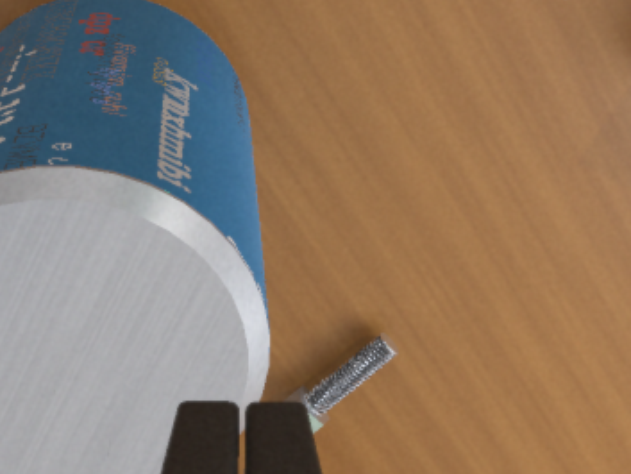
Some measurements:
- the surface at <134, 54> to the can seen at <74, 260> straight line (centimetres): 6.6
- the bolt seen at <344, 380> to the surface at <549, 423> straight line (centimetres): 6.9
- the surface at <555, 38> to the surface at <261, 335> straight line (centimetres): 13.5
- the surface at <376, 405> to the surface at <626, 229> straight line (centimetres): 8.8
- distance from camera to the surface at <134, 54> (centimetres): 25.2
- distance from camera to the bolt seen at <344, 380> (centimetres): 34.1
- viewer distance to the surface at <376, 405> (centimetres): 35.7
- distance from camera to the surface at <261, 335> (centimetres): 21.5
